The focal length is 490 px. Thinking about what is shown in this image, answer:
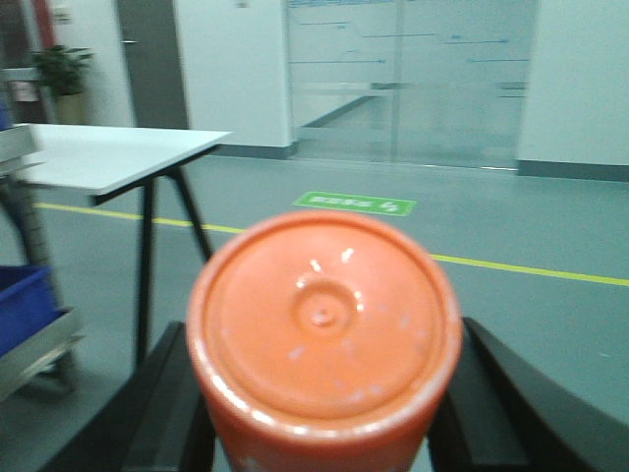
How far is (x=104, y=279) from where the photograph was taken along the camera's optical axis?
2.345 metres

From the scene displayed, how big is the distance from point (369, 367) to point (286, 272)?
2.4 cm

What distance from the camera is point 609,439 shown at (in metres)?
0.066

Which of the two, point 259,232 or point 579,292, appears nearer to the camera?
point 259,232

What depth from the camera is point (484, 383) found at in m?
0.089

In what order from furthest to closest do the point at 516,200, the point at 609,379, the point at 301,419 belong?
1. the point at 516,200
2. the point at 609,379
3. the point at 301,419

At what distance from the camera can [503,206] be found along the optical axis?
9.355 feet

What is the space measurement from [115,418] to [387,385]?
1.74 inches

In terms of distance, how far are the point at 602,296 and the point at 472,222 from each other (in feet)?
2.753

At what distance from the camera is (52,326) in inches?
51.85

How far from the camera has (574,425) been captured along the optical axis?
7.0 cm

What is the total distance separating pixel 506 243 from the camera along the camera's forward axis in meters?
2.377

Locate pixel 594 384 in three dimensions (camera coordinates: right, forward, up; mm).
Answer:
(820, 1436, -484)

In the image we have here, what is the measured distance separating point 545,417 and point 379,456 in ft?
0.082

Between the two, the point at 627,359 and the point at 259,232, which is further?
the point at 627,359

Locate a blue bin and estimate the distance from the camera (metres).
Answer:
[20, 306], 1.227 metres

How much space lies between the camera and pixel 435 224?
8.641 feet

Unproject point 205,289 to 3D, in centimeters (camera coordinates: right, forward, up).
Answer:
(-2.0, 8.8, -1.3)
